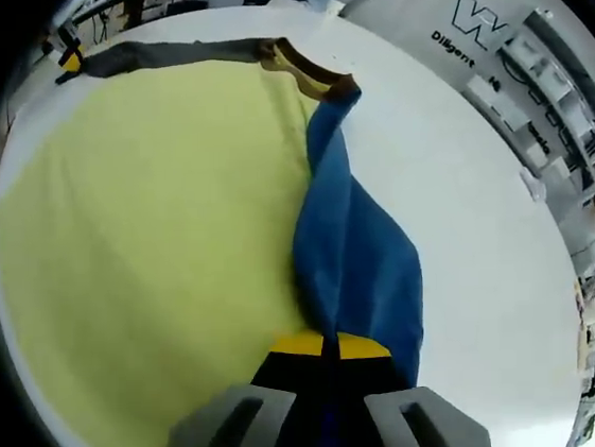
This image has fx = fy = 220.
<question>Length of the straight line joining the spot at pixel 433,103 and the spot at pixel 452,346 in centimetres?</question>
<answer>45.2cm</answer>
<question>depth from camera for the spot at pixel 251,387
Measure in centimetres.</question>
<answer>6.0cm</answer>
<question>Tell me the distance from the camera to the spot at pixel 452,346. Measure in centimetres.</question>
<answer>12.9cm</answer>
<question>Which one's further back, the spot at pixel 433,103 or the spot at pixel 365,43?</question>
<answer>the spot at pixel 365,43</answer>
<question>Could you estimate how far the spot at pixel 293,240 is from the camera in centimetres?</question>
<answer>13.3cm</answer>
